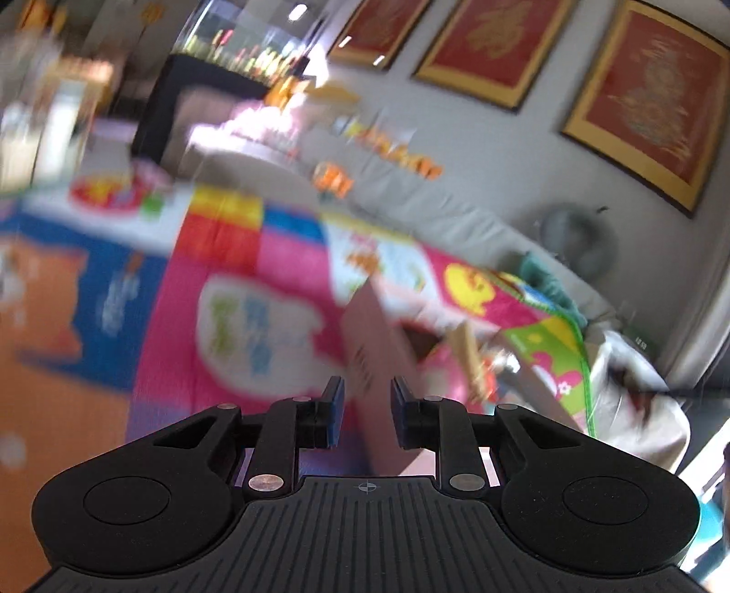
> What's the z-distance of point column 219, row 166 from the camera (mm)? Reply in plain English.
Around 1182 millimetres.
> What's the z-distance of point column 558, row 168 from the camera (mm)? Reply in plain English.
Around 1204 millimetres.
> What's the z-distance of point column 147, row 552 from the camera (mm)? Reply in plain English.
Around 36 millimetres.
